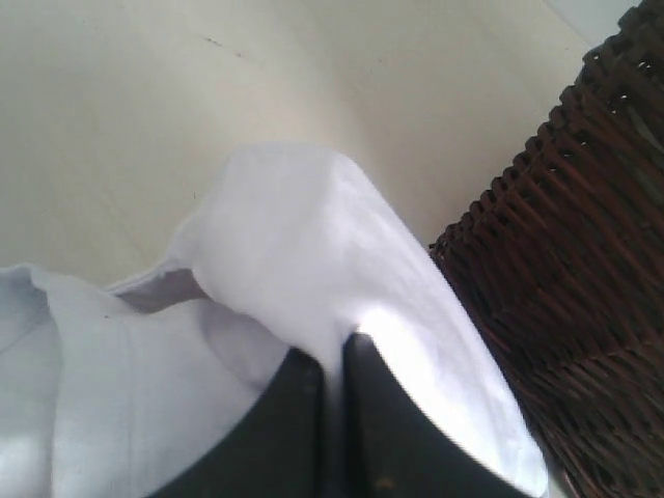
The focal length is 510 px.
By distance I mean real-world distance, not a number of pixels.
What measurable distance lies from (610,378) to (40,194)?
0.35m

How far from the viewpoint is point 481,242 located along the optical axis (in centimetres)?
31.3

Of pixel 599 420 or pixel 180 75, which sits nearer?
pixel 599 420

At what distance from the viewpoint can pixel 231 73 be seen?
420 mm

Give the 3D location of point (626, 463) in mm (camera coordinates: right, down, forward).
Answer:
(162, 129, 282)

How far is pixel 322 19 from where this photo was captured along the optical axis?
47.2 centimetres

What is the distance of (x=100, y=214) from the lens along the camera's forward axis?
341 millimetres

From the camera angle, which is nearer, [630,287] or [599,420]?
[630,287]

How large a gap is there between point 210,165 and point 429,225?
17.4cm

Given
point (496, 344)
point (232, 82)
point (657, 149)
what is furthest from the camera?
point (232, 82)

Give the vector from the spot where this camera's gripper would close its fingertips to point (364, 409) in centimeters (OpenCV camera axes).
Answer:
(0.4, -0.4, -3.7)

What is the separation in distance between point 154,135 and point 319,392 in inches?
12.87

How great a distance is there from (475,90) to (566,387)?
288 millimetres

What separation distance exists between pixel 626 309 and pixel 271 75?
0.31 meters

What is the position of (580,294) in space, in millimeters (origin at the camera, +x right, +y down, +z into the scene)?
(123, 33, 254)

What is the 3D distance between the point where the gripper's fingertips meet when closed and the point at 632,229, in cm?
16.3

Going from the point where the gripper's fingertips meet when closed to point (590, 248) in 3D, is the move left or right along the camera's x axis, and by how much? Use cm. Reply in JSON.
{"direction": "right", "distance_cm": 11.9}

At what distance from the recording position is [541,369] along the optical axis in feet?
1.00

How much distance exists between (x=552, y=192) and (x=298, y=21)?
0.30 meters

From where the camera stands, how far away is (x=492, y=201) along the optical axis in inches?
11.80

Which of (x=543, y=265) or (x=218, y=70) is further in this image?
(x=218, y=70)

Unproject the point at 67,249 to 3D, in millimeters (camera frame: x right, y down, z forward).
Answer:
(-166, 14, 326)

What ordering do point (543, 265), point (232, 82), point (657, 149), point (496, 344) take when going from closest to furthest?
point (657, 149)
point (543, 265)
point (496, 344)
point (232, 82)

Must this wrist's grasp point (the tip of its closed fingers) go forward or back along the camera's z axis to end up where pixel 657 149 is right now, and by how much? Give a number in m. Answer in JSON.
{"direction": "forward", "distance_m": 0.079}

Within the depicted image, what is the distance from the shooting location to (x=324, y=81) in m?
0.44

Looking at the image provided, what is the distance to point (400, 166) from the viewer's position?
1.382 feet

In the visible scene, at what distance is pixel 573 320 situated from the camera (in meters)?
0.27
